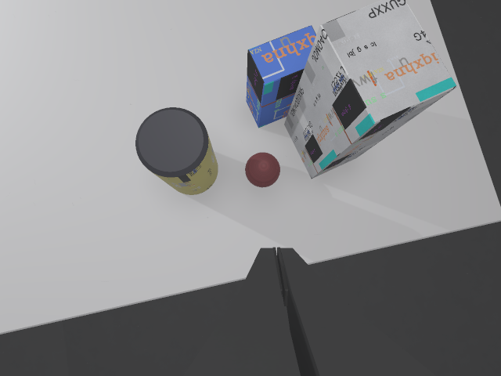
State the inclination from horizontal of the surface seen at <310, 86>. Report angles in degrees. ~90 degrees.
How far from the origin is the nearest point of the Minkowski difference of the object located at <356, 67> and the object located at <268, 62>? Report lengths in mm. ~8 mm.
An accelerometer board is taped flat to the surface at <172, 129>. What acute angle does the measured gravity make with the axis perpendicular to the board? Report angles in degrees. ~0 degrees.
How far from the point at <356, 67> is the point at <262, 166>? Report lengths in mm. ~166 mm.
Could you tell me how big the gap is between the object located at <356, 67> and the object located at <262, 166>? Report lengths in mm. ~34 mm.
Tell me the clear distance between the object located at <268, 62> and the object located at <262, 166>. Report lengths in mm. ~40 mm.
